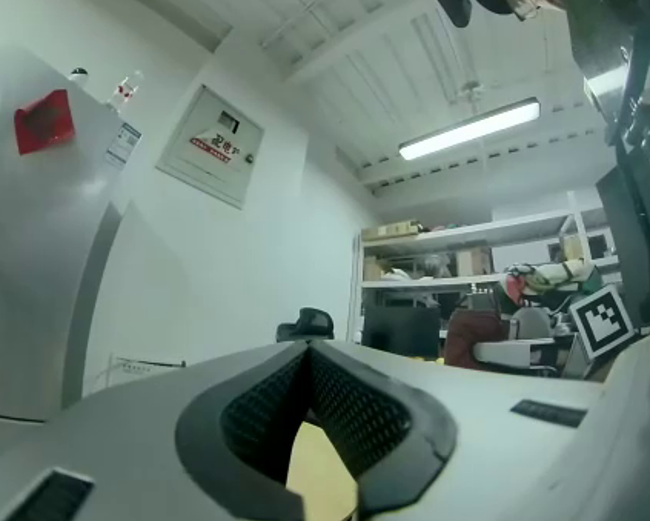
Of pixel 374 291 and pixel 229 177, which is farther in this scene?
pixel 374 291

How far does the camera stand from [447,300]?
2.437 meters

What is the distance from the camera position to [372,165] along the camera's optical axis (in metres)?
2.701

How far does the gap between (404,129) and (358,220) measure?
43.92 inches

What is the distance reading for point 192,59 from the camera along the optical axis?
1038 mm

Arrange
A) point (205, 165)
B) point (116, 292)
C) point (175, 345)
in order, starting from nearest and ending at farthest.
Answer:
1. point (116, 292)
2. point (175, 345)
3. point (205, 165)

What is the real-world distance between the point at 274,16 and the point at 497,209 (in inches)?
129.64

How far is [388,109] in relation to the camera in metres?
1.847

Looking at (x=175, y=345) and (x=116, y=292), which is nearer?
(x=116, y=292)

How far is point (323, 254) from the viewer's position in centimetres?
204.5

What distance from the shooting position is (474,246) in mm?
2264

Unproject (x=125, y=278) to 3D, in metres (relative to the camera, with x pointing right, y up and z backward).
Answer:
(-0.754, -0.096, -0.721)

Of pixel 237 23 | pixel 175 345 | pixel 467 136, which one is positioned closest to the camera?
pixel 175 345

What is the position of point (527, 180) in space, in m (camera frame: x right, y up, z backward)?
(2.290, 0.804, -2.036)

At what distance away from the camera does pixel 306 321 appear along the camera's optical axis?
4.842 ft

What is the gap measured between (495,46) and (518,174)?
1.517 m

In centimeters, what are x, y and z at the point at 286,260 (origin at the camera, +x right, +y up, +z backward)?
(-23.3, -0.3, -140.3)

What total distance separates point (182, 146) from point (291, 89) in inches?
42.79

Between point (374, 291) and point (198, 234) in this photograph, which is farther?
point (374, 291)

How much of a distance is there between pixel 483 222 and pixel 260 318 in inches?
126.86

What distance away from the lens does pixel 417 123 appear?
6.471 feet

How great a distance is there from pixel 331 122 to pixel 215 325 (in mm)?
2070

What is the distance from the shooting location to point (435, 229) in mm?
2056
